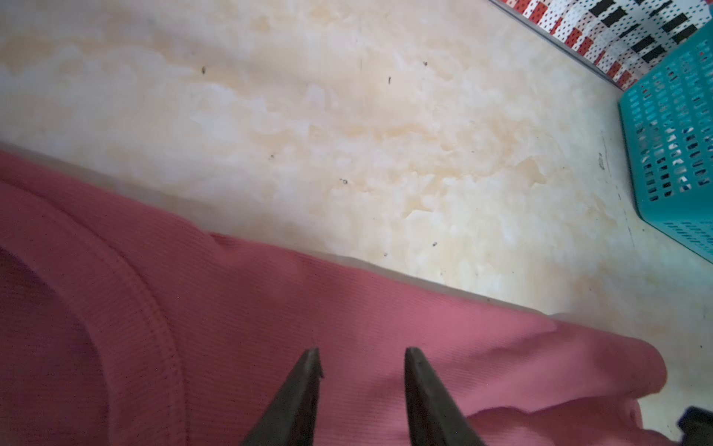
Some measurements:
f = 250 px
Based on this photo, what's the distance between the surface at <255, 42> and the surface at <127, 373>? approx 0.177 meters
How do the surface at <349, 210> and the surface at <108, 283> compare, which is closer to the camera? I'd say the surface at <108, 283>.
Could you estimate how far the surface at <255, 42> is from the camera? Roughly 0.162 meters.
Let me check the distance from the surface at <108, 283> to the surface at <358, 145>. Around 0.144 meters, point to point.
